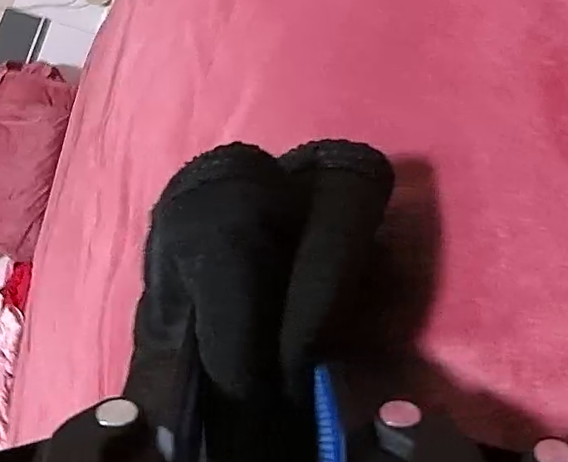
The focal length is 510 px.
### What's the depth to the spot at pixel (456, 99), in cm? No need to be exact. Return JSON.
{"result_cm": 13}

### Find the depth of the spot at pixel (507, 298). Measure in cm. No need to be exact. Return JSON.
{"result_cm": 10}

### Tell me the distance from the camera to the spot at pixel (332, 166). Measure in cm. No need to be exact. Return JSON.
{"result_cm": 12}

### Which one is more distant from the lens: the spot at pixel (545, 228) or the spot at pixel (349, 28)? Return JSON.
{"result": "spot at pixel (349, 28)"}

### What distance is the spot at pixel (298, 127) from the camera at, in cm? No need to be exact. Return JSON.
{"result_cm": 20}

